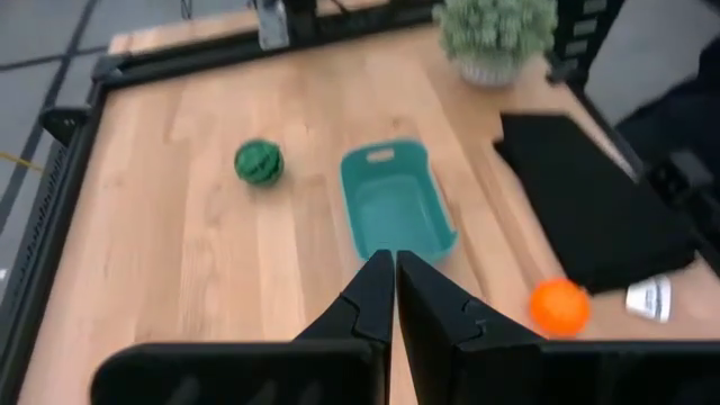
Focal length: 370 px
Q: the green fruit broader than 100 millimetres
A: No
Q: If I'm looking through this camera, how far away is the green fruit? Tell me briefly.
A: The green fruit lies at roughly 441 millimetres from the camera.
